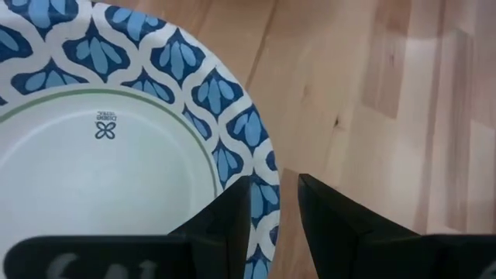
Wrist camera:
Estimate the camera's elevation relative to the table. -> 16.1 cm.
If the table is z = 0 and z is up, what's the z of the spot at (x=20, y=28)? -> 4.2 cm.
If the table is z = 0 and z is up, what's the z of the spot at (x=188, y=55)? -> 4.4 cm.
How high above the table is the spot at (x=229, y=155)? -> 3.3 cm.
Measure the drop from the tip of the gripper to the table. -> 5.8 cm.
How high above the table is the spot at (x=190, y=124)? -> 2.2 cm.
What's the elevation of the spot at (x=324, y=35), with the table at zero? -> 0.0 cm.
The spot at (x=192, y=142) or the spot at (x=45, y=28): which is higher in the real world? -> The spot at (x=45, y=28).
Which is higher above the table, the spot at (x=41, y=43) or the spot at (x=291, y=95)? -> The spot at (x=41, y=43).
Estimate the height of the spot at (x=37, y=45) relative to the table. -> 3.5 cm.
